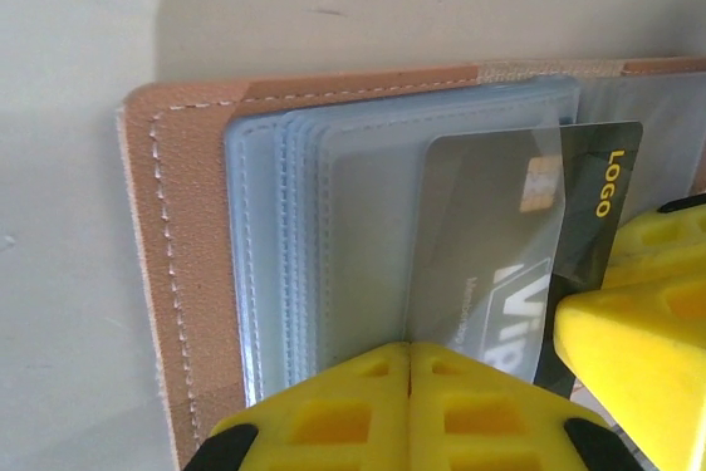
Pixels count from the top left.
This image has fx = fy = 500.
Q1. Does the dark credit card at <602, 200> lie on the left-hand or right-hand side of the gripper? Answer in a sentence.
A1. From the hand's current position, the dark credit card at <602, 200> is to the right.

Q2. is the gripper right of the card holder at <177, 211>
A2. yes

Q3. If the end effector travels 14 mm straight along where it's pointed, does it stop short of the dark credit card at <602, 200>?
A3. yes

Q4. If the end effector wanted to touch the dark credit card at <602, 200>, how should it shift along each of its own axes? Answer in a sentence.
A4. The gripper should go 43 mm right, 20 mm up and 30 mm forward.

